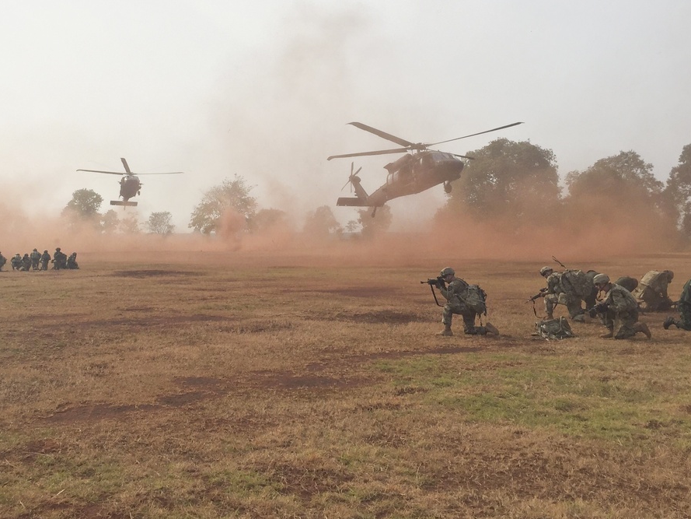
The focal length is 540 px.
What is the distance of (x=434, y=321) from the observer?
14.5 m

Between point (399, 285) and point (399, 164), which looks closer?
point (399, 285)

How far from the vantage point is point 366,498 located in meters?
4.67

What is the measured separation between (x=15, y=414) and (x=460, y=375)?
646cm

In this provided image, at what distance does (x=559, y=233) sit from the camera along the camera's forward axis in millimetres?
56603

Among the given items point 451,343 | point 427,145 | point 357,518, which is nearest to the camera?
point 357,518

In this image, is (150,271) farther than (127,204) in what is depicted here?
No

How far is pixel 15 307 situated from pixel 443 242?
47060 mm

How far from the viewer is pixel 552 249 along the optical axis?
52646mm

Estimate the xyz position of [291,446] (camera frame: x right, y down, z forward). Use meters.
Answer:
(-0.59, 2.04, 5.87)

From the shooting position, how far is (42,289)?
21876mm

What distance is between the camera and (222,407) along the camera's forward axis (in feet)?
24.1

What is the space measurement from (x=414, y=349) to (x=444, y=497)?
21.0ft

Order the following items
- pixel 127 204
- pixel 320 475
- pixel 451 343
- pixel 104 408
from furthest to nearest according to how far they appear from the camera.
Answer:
pixel 127 204, pixel 451 343, pixel 104 408, pixel 320 475

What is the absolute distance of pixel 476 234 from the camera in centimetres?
5958

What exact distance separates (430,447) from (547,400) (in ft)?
8.07

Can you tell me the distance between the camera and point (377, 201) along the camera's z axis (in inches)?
1290

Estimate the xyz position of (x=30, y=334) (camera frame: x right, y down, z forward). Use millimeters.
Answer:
(-7287, 1728, 12428)

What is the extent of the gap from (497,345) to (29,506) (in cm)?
908

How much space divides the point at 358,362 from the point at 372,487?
16.8 feet

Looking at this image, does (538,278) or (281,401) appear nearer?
(281,401)

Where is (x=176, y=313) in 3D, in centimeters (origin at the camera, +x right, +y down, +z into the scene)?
(-504, 160, 1595)

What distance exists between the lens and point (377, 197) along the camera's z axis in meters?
32.5
